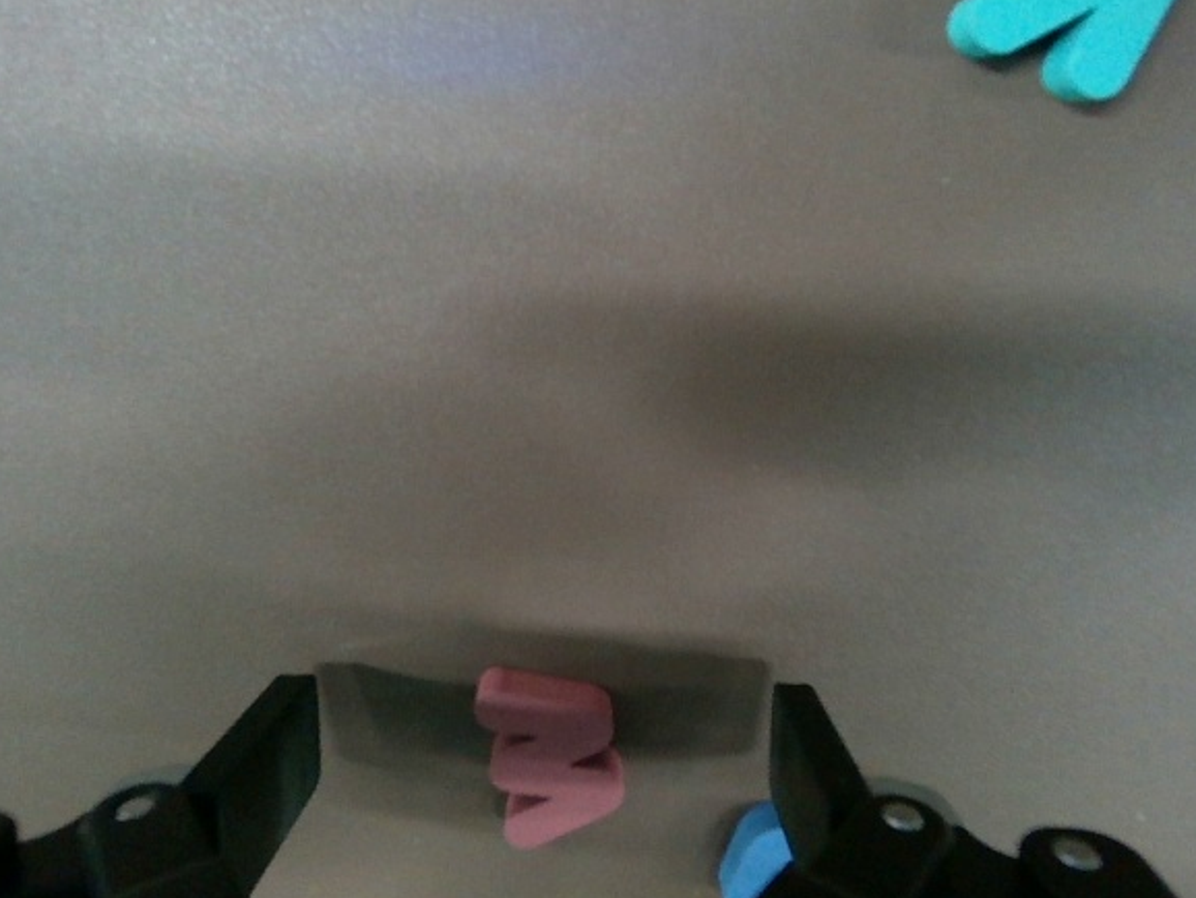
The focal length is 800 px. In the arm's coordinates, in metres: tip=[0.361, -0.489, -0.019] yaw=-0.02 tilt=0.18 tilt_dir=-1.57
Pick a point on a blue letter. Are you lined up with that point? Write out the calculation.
Blue letter: pixel (754, 859)
Spot straight below the gripper: (545, 723)
Error right in the picture ≈ 0.040 m
Error up in the picture ≈ -0.019 m
Picture right, in the arm's axes = (cos(yaw), sin(yaw)) = (cos(-0.02), sin(-0.02)) = (1.000, -0.020)
Picture up, in the arm's axes = (-sin(yaw), cos(yaw)) = (0.020, 1.000)
Move = error right * picture right + error up * picture up = 0.040 * (1.000, -0.020) + (-0.019) * (0.020, 1.000) = (0.040, -0.020) m
Target = tip + move = (0.361, -0.489) + (0.040, -0.020) = (0.401, -0.509) m
Length of the move = sqrt(0.040^2 + (-0.020)^2) = 0.045 m
Lined up (within 0.02 m)? 0.045 >= 0.02, so no
